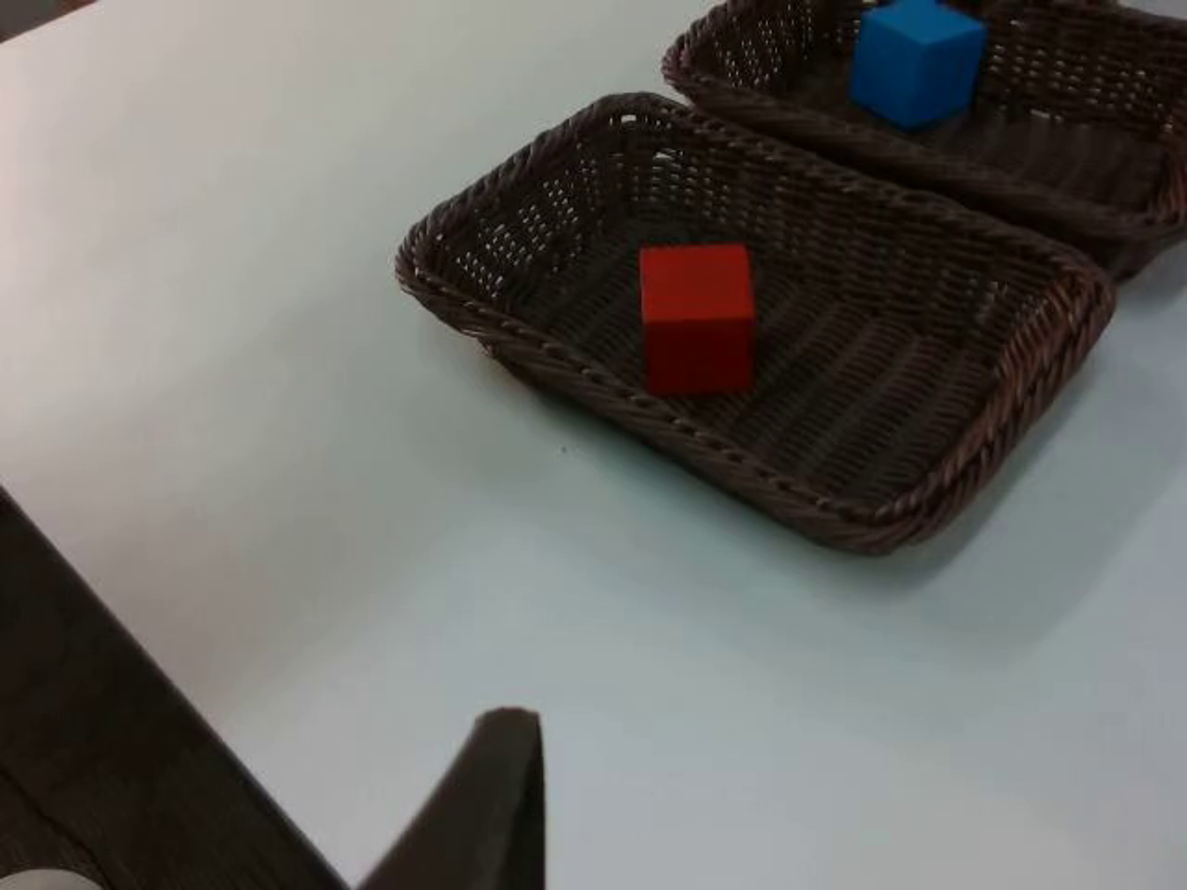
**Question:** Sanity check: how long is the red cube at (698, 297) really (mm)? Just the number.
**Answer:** 67

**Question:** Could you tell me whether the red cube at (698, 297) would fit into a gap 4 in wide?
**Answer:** Yes

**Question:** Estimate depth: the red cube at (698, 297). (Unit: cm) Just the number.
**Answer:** 50.2

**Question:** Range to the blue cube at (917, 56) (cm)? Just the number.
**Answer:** 61.7

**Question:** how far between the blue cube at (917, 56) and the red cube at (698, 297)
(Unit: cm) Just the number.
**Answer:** 22.7

